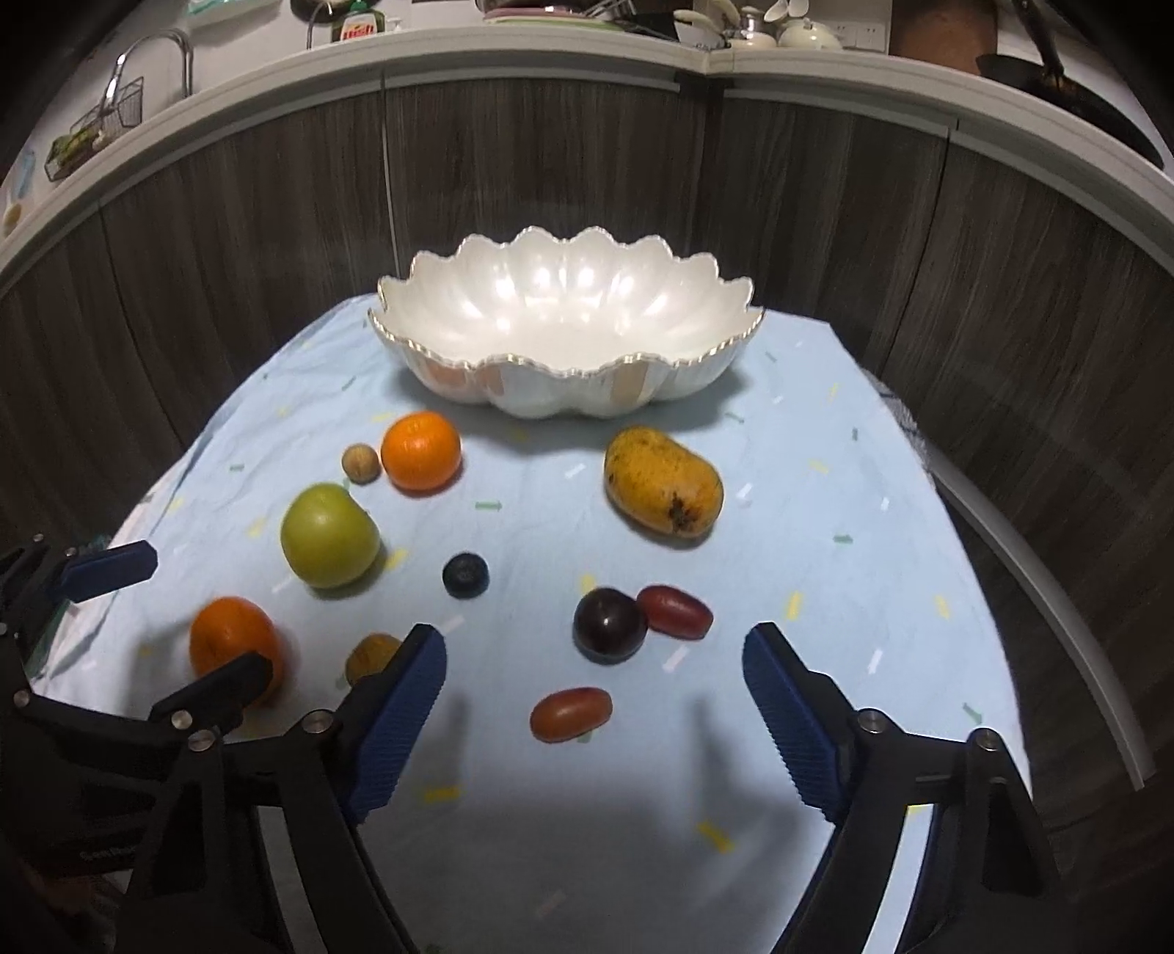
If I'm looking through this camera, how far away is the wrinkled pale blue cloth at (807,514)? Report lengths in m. 0.232m
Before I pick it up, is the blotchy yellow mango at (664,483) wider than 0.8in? yes
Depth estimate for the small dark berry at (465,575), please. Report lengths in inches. 7.5in
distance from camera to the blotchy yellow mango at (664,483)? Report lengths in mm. 201mm
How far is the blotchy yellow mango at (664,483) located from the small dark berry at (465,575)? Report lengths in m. 0.097m
